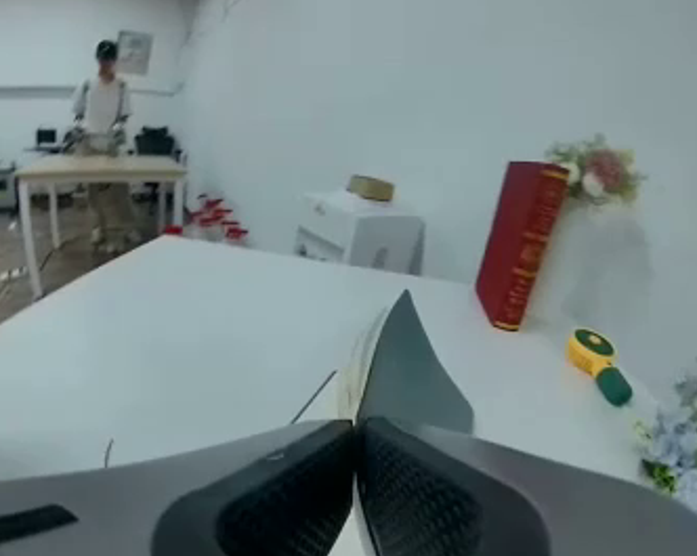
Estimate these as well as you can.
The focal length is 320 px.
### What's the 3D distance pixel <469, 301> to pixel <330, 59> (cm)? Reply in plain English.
~127.4 centimeters

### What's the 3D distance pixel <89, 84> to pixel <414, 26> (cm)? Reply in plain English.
~272.7 centimeters

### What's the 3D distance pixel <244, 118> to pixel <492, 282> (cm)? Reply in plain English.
~212.4 centimeters

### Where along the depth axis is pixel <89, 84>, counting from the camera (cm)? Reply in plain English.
Pixel <89, 84> sits about 194.8 centimeters away.

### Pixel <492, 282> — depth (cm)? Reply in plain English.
Estimated at 54.9 centimeters.

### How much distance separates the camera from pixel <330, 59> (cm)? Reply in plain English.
The camera is 125.6 centimeters from pixel <330, 59>.

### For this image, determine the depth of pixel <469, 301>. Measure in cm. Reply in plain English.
Roughly 59.5 centimeters.

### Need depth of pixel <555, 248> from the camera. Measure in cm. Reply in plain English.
Its depth is about 52.2 centimeters.

